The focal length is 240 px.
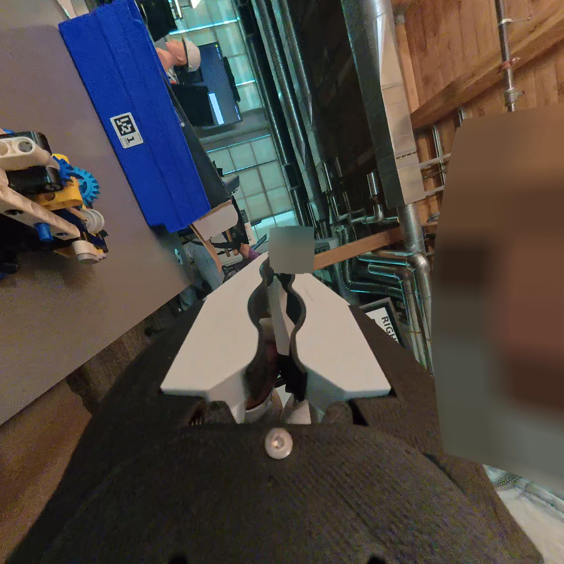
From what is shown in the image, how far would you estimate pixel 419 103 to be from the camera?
2.922 meters

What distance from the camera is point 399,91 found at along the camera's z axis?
234.6 centimetres

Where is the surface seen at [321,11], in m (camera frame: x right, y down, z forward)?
(0.587, -4.045, 3.544)

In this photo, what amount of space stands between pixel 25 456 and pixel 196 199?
32.7cm

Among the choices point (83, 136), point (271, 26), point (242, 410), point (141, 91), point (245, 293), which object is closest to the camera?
point (242, 410)

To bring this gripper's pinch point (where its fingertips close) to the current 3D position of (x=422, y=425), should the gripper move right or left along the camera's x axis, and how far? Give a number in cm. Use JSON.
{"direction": "right", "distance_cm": 3.4}

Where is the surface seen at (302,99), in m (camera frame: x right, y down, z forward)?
(0.390, -3.435, 4.453)

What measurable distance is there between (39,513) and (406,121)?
10.551 feet

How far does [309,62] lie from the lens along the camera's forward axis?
4.240 m

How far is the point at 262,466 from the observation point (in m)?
0.047

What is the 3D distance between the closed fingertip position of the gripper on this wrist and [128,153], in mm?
343

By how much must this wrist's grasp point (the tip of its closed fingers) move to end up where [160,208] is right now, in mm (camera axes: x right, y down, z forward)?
(-189, -101, 217)

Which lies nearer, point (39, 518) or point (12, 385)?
point (39, 518)

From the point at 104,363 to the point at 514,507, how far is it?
61.08 inches

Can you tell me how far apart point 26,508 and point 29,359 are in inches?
3.31

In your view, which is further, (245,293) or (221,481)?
(245,293)

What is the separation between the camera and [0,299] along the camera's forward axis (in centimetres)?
12.3

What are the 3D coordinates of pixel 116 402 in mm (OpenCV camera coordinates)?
(-43, 31, 62)

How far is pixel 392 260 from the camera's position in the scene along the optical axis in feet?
9.236

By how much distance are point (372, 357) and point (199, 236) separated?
0.428 m

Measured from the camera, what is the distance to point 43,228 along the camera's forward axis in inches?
4.51

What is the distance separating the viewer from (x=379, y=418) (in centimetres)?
5.8

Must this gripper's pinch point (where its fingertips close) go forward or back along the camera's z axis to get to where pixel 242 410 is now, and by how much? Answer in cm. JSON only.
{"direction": "back", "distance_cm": 7.3}

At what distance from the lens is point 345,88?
3.625 meters

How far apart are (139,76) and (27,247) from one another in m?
0.334

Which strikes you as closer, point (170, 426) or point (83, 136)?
point (170, 426)

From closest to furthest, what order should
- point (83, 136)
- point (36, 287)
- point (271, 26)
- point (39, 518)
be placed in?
1. point (39, 518)
2. point (36, 287)
3. point (83, 136)
4. point (271, 26)
